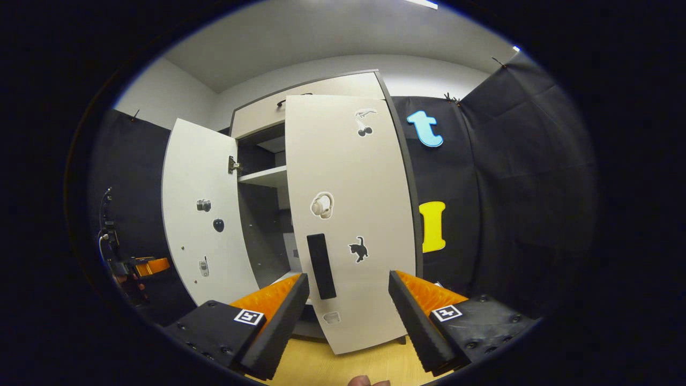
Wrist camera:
[request] Is it the case that the spot at <453, 219> is closer to the camera than the spot at <400, 171>? Write 1 for yes and 0 for no.
[reply] 0
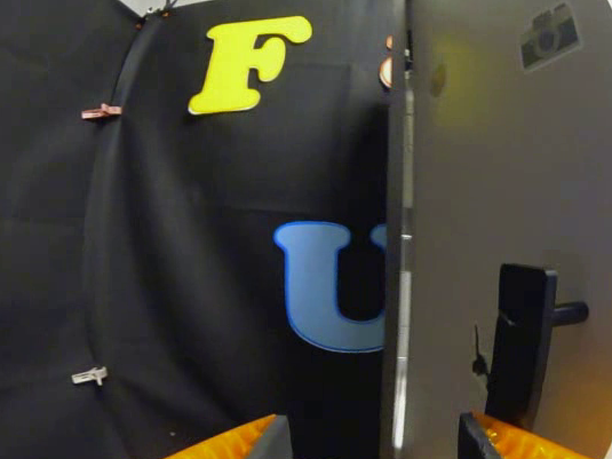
[request] Is it the case that the spot at <404, 157> is closer to the camera than the spot at <111, 282>? Write 1 for yes and 0 for no.
[reply] 1
